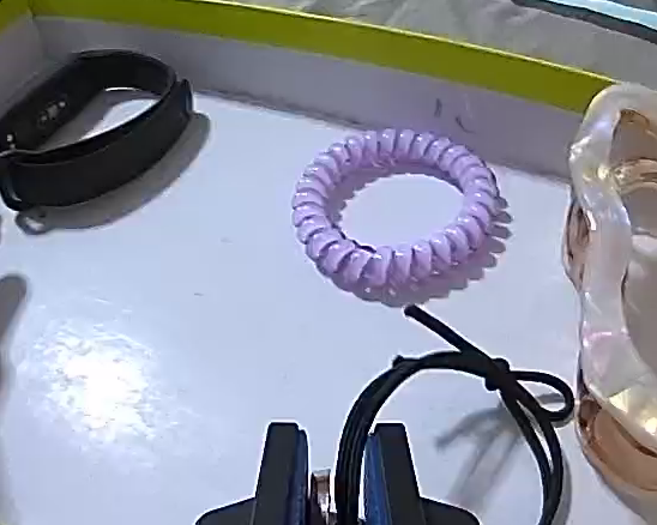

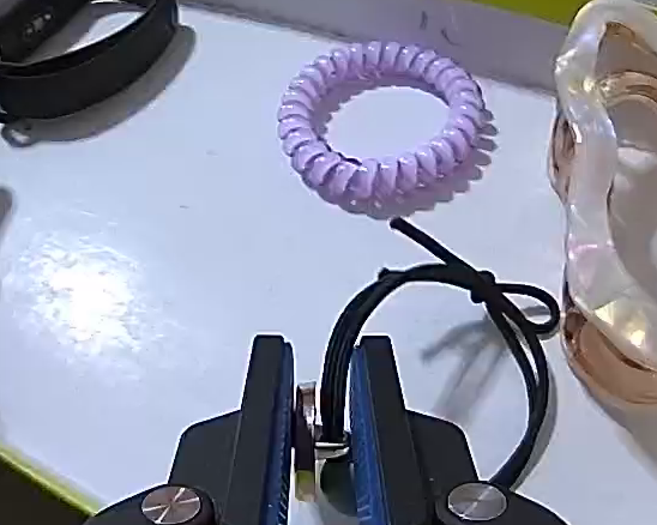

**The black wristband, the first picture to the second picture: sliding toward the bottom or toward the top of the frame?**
toward the top

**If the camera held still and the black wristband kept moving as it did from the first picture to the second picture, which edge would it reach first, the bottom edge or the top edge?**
the top edge

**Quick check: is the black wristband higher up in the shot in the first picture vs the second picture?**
no

